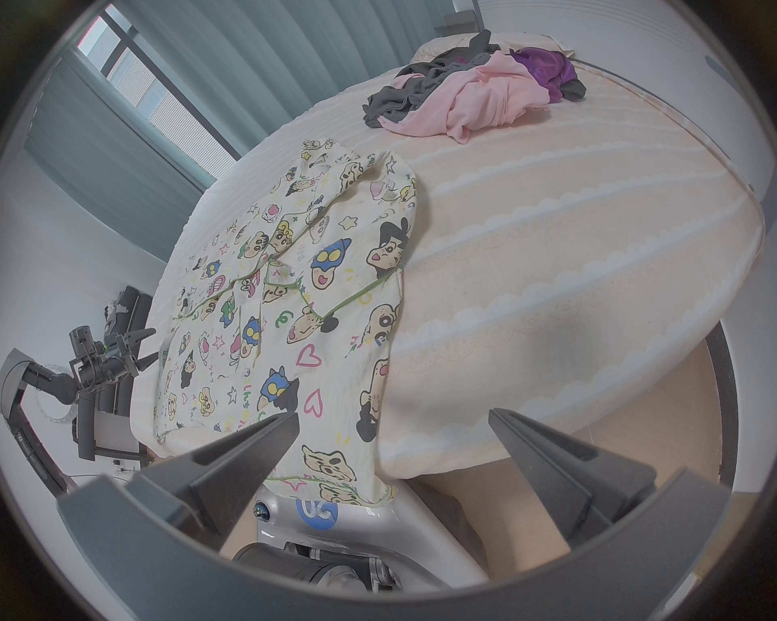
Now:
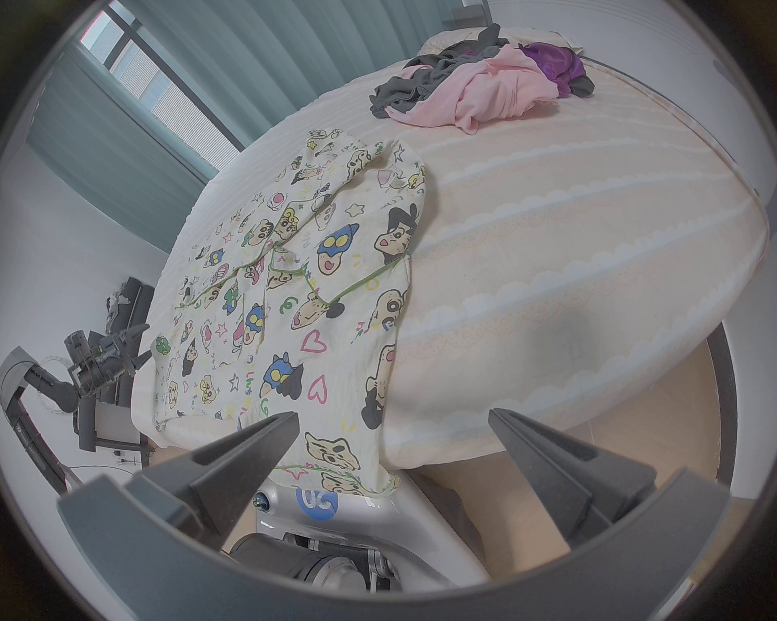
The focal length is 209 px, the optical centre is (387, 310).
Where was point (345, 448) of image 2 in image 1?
[341, 460]
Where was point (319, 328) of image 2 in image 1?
[314, 342]
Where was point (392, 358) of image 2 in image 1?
[385, 372]
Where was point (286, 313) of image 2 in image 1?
[282, 327]
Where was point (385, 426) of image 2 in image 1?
[380, 438]
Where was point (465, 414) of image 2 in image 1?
[457, 426]
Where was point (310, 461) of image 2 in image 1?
[308, 473]
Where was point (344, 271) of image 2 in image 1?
[338, 286]
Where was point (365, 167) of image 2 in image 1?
[358, 179]
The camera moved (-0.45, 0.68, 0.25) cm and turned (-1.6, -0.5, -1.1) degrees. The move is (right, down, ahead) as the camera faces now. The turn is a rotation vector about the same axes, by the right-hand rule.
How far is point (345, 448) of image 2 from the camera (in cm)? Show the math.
In image 1: (341, 460)
Lens distortion: too large to triangulate
Depth ~ 13.7 cm
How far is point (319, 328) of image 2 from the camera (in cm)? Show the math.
In image 1: (314, 342)
Lens distortion: small
With the camera's turn undone = (314, 342) rotated by (1.6, 0.5, 1.1) degrees = (316, 335)
Parallax in y = 335 - 328 = 7 px, too small to triangulate
Depth ~ 17.8 cm
